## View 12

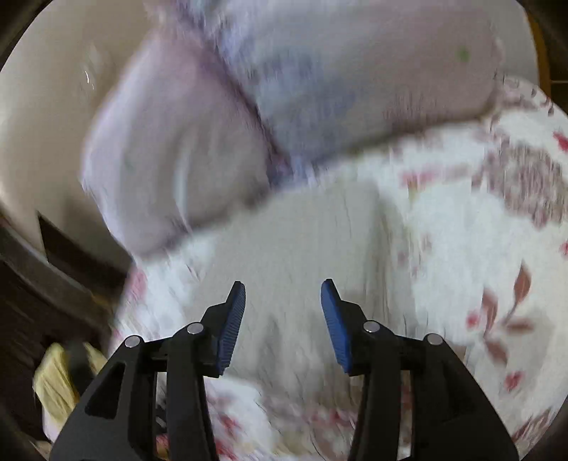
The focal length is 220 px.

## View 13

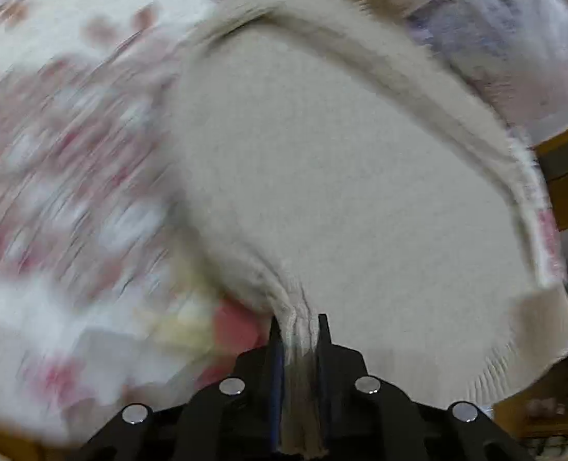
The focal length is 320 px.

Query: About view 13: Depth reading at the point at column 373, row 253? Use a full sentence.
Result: The z-distance from the camera to the point at column 373, row 253 is 0.169 metres.
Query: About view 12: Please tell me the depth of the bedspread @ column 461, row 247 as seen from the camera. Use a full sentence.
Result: Looking through the camera, the bedspread @ column 461, row 247 is about 0.139 metres away.
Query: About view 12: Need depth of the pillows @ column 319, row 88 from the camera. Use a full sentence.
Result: The pillows @ column 319, row 88 appears at a camera distance of 0.216 metres.
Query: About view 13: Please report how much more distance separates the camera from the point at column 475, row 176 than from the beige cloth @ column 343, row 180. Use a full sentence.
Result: With the beige cloth @ column 343, row 180 set to zero depth, the point at column 475, row 176 sits at 0.100 metres.
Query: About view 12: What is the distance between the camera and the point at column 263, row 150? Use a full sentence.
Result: The point at column 263, row 150 appears at a camera distance of 0.299 metres.
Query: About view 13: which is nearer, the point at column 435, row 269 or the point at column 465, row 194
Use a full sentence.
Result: From the camera's viewpoint, the closer of the point at column 435, row 269 and the point at column 465, row 194 is the point at column 435, row 269.
